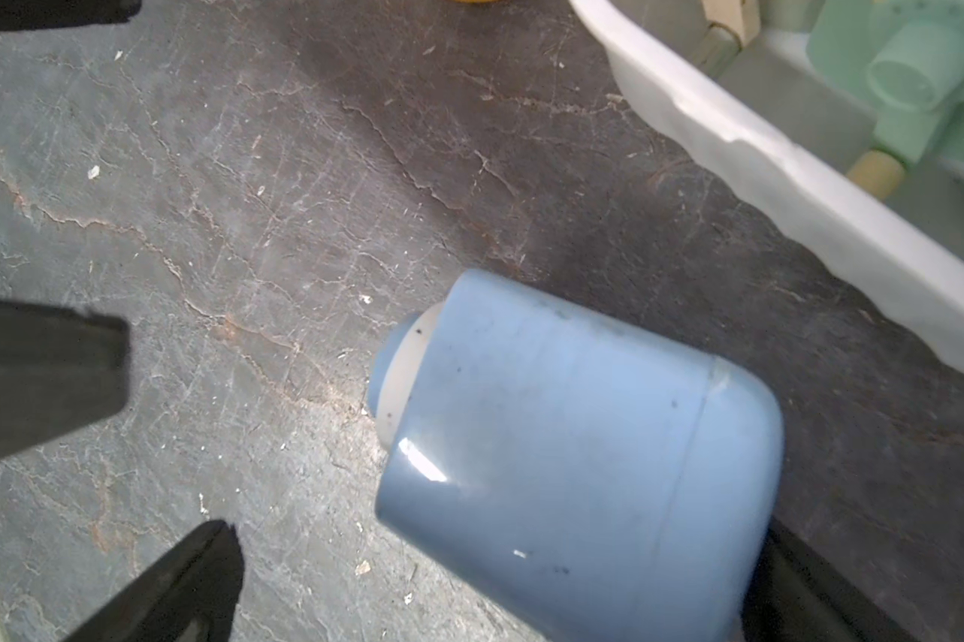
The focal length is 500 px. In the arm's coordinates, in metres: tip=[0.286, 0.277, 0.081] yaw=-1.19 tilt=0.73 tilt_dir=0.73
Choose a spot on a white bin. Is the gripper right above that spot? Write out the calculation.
White bin: at (765, 128)
Spot straight below the gripper: (484, 560)
Error right in the picture ≈ 0.056 m
Error up in the picture ≈ 0.076 m
Picture right, in the arm's axes = (cos(yaw), sin(yaw)) = (cos(-1.19), sin(-1.19)) = (0.372, -0.928)
Picture up, in the arm's axes = (-sin(yaw), cos(yaw)) = (0.928, 0.372)
Move = error right · picture right + error up · picture up = 0.056 · (0.372, -0.928) + 0.076 · (0.928, 0.372) = (0.091, -0.024) m
Goal = tip + move = (0.286, 0.277) + (0.091, -0.024) = (0.377, 0.253) m
Distance to move = √(0.091² + (-0.024)²) = 0.094 m
Lined up (within 0.02 m)? 0.094 ≥ 0.02, so no
